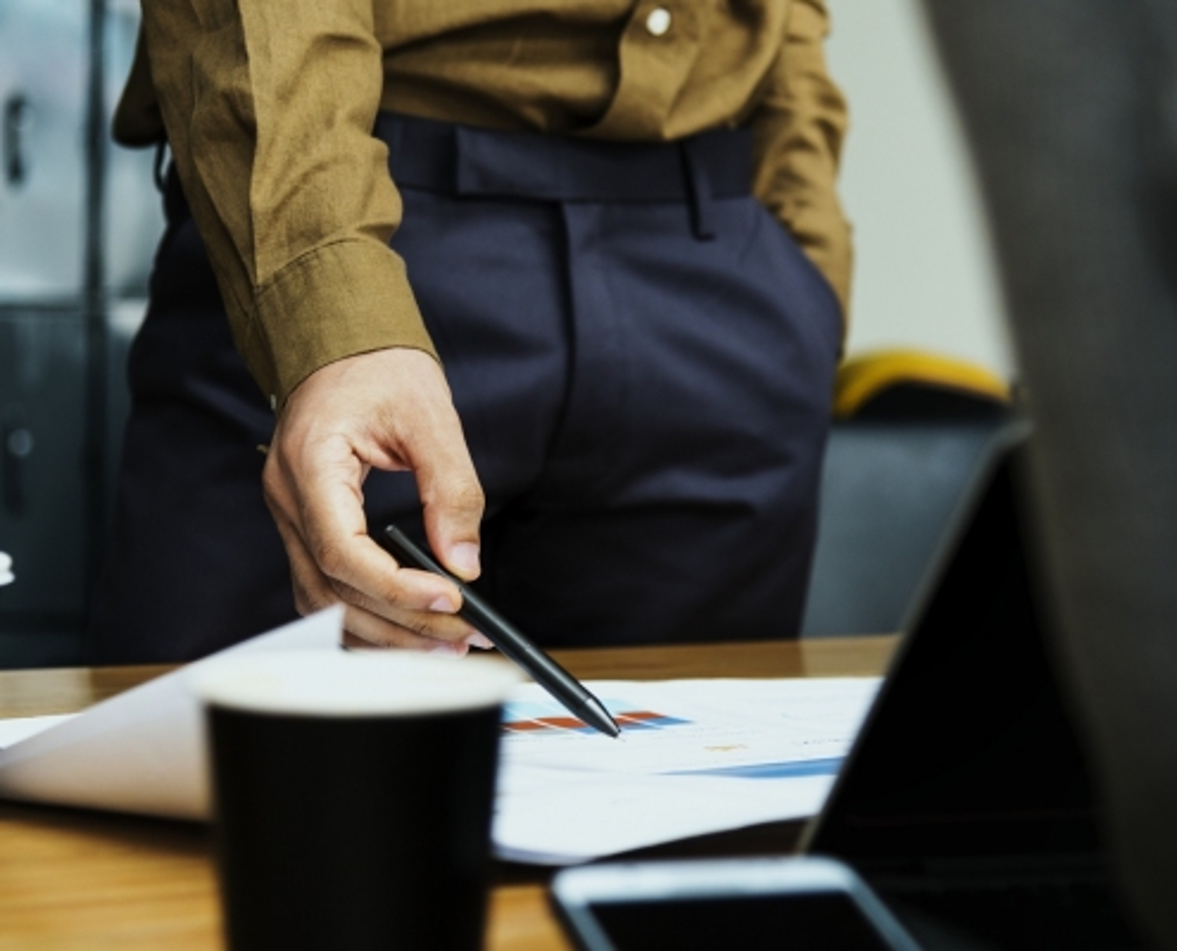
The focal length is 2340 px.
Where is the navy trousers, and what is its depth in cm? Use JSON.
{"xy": [555, 402], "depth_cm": 134.9}
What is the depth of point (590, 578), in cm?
142.9
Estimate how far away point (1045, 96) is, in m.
0.505
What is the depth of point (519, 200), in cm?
135.2
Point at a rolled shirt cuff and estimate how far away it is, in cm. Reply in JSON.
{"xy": [331, 315], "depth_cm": 113.5}
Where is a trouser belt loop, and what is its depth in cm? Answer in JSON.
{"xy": [697, 191], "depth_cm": 141.5}
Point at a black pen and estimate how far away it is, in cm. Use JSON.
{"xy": [507, 638], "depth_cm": 96.1}
